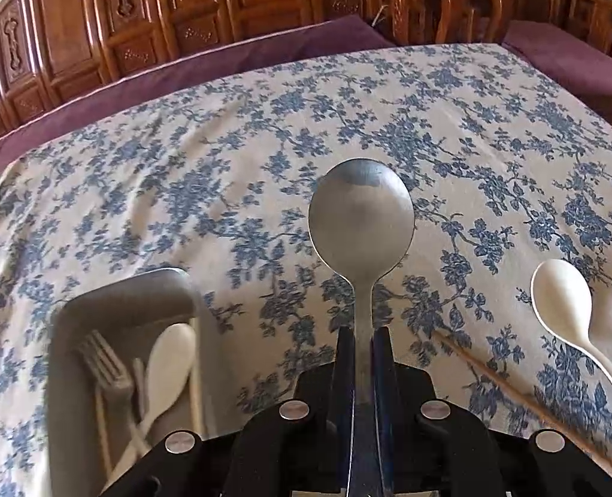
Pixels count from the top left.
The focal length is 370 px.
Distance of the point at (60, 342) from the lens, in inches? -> Approximately 8.5 inches
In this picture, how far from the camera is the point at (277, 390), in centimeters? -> Approximately 22.6 centimeters
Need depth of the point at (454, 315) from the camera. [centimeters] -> Approximately 24.0 centimeters
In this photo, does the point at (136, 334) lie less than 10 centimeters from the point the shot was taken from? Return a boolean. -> False
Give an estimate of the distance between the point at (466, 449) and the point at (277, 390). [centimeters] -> Approximately 17.9 centimeters
